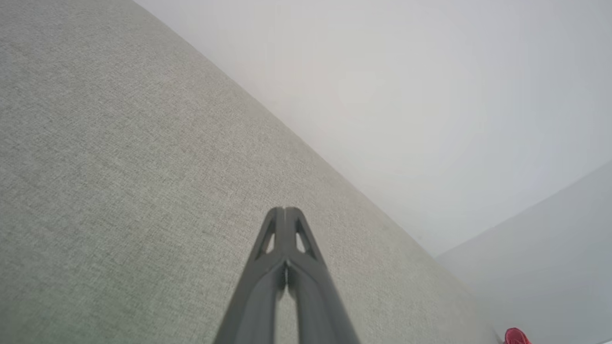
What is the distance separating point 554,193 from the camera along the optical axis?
0.753 m

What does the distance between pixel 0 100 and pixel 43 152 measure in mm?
47

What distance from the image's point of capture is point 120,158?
0.198 m

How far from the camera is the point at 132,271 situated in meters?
0.156

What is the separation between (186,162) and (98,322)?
139mm

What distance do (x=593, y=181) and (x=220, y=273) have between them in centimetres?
96.6

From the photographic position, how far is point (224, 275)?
19.4 cm

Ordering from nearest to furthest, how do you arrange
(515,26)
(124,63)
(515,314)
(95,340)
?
(95,340)
(124,63)
(515,26)
(515,314)

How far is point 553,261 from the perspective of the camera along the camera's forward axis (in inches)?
34.76

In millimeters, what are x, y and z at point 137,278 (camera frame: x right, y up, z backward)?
(-98, -62, -155)

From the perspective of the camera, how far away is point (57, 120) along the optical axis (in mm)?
184

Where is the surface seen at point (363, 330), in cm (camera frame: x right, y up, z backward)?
(5.5, -15.0, -26.0)

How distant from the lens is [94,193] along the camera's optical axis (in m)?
0.168

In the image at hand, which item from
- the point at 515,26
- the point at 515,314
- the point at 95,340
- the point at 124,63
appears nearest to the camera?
the point at 95,340

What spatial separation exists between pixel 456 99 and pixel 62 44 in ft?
2.209

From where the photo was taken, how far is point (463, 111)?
0.646 metres

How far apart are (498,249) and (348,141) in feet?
1.961

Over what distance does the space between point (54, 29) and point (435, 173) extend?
753 millimetres

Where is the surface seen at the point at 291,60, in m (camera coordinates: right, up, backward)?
(-0.030, 0.237, -0.607)

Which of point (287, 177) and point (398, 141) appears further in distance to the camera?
point (398, 141)

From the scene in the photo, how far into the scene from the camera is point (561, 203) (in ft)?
2.527

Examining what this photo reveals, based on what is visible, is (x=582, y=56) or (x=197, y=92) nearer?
(x=197, y=92)

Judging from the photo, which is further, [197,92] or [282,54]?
[282,54]
